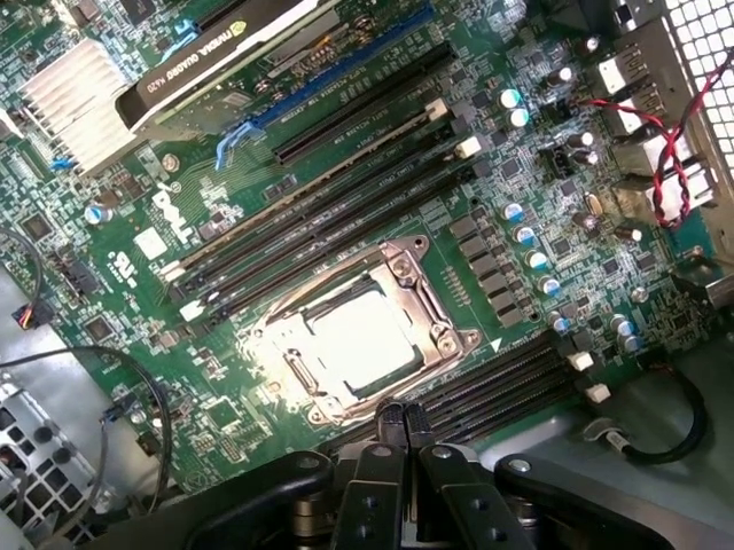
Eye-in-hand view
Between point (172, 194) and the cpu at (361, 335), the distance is 11 cm.
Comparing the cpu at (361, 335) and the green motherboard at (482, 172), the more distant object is the cpu.
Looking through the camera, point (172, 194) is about 22 cm away.
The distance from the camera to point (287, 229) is 21 cm.
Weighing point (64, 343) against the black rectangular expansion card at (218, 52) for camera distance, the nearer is the black rectangular expansion card at (218, 52).
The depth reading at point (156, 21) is 20 cm.
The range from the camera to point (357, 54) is 19 cm.
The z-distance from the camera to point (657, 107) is 18 cm.
